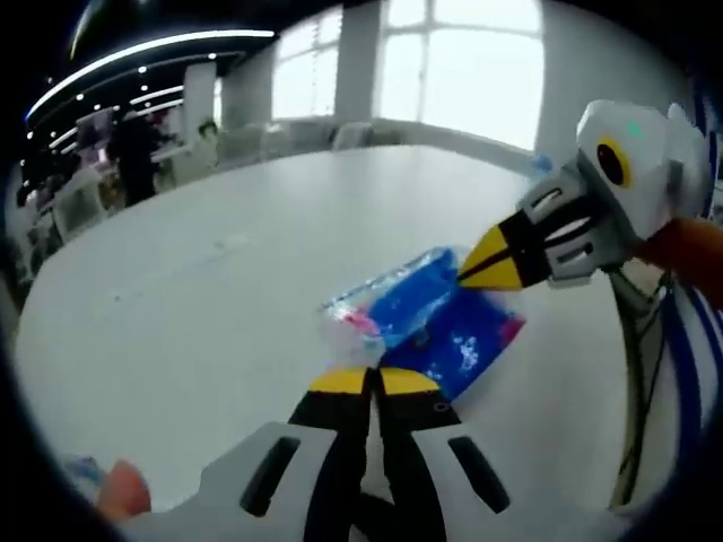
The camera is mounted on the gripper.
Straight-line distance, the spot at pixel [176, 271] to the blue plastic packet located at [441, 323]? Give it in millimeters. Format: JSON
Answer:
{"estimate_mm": 346}
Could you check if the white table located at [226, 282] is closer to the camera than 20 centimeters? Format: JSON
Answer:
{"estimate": false}
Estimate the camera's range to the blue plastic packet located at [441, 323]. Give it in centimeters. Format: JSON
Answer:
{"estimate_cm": 15.8}
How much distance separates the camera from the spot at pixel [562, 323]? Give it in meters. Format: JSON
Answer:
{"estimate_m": 0.236}
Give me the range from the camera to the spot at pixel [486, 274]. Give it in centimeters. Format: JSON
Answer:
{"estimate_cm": 15.5}
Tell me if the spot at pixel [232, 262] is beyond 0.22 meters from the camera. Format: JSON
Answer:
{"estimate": true}
